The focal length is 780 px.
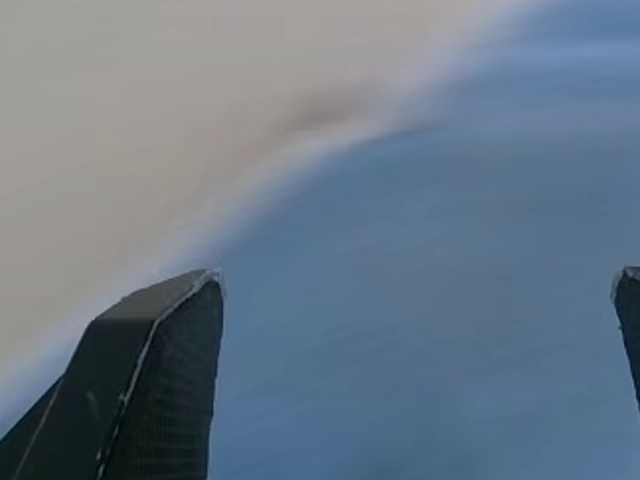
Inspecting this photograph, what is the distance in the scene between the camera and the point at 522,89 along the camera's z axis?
0.683 ft

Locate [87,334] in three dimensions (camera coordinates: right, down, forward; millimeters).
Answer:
(-22, 9, 76)

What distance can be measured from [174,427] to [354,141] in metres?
0.131

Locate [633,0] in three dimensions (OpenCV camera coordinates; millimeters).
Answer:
(96, -73, 233)

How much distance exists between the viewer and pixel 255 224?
184 millimetres

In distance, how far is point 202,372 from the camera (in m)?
0.094

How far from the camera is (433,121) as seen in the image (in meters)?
0.203

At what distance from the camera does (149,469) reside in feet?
0.234

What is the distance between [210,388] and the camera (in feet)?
0.322

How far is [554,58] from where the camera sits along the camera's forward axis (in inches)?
8.54

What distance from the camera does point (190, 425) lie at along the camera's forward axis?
0.285ft

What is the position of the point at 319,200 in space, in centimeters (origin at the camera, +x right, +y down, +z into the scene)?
(0.0, -0.9, 18.6)

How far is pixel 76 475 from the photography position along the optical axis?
62 mm
